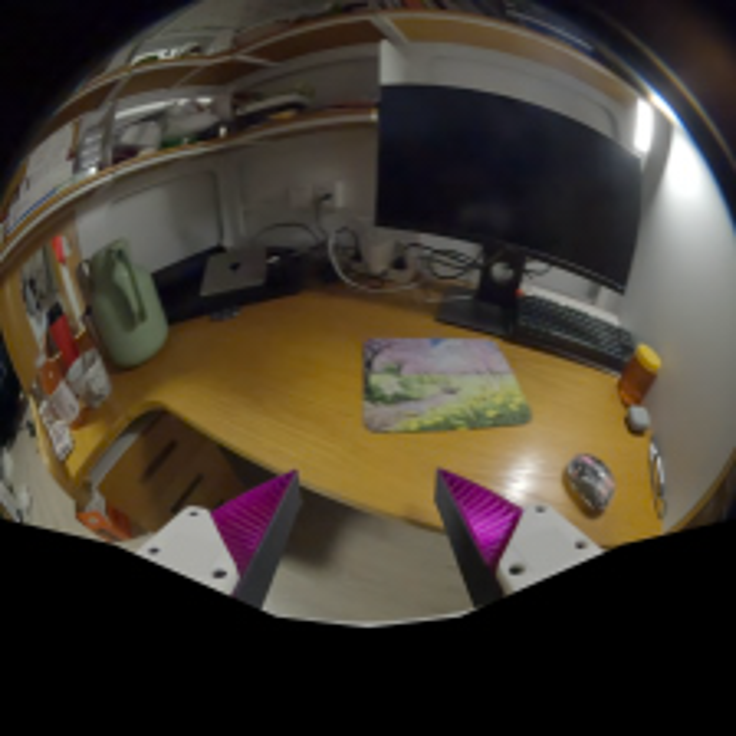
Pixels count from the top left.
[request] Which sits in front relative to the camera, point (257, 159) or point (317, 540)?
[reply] Point (257, 159).
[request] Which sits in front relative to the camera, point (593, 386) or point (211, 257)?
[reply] Point (593, 386).
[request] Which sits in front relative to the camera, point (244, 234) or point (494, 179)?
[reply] Point (494, 179).
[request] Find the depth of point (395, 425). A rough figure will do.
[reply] 40 centimetres.
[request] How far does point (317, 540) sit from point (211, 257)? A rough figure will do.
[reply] 108 centimetres.
